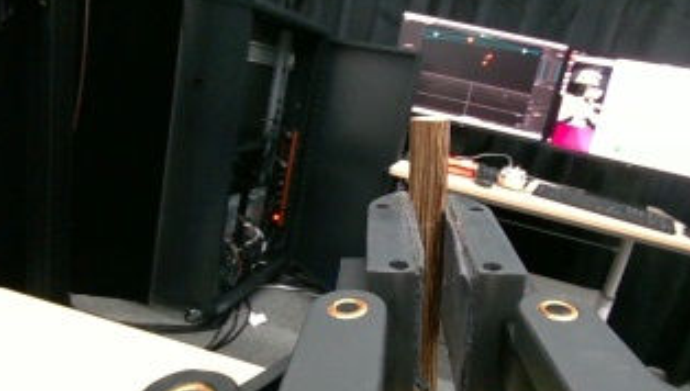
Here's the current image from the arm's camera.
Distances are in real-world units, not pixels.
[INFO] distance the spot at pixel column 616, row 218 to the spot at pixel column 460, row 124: 65 cm
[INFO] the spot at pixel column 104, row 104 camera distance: 145 cm
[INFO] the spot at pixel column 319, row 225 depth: 205 cm
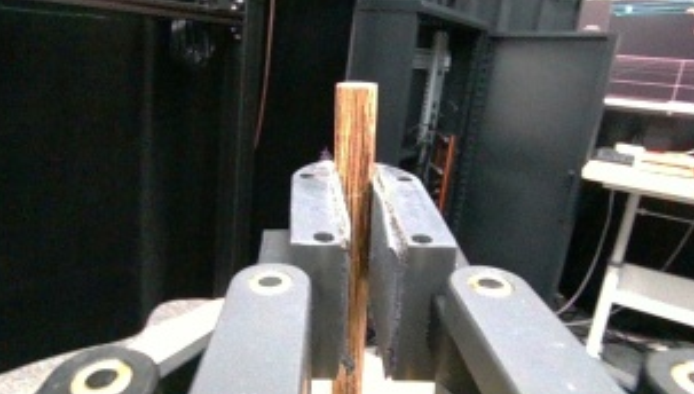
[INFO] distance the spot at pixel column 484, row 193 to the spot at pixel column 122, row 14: 139 cm
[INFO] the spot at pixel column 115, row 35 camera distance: 109 cm
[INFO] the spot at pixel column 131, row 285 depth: 129 cm
